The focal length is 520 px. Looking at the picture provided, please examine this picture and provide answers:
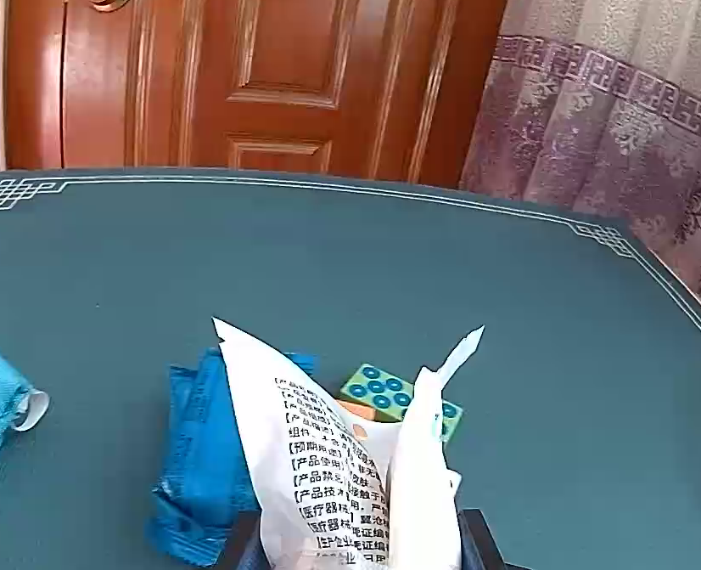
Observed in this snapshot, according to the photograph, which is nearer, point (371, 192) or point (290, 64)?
point (371, 192)

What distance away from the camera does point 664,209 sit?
606 mm

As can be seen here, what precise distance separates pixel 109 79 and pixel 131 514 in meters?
0.791

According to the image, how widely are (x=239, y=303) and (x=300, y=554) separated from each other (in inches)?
10.36

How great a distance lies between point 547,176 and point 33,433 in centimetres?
58.5

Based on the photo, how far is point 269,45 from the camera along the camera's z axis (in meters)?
0.803

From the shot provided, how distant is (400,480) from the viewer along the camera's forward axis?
95 millimetres

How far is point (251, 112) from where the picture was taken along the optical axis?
2.799 ft

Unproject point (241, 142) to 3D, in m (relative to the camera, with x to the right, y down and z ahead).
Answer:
(-0.187, -0.252, 0.873)

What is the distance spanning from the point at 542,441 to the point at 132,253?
0.312 m

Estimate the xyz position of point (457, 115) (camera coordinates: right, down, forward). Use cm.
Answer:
(19.1, -31.7, 91.4)

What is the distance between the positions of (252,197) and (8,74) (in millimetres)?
639

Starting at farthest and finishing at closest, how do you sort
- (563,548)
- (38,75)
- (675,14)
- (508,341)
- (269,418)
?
(38,75), (675,14), (508,341), (563,548), (269,418)

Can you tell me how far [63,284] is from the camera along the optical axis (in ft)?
1.077

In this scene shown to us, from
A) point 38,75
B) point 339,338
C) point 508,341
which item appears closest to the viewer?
point 339,338

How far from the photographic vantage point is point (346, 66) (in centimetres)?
84.6

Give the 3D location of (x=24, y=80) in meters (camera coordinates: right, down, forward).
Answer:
(-0.559, -0.386, 0.736)

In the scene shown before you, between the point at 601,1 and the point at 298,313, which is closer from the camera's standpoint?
the point at 298,313

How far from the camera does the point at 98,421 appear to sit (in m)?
0.235

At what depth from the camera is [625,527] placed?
0.228 m

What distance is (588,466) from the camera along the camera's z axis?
264mm

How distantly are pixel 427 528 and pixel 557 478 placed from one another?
0.199m

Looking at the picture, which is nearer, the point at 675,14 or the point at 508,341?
the point at 508,341
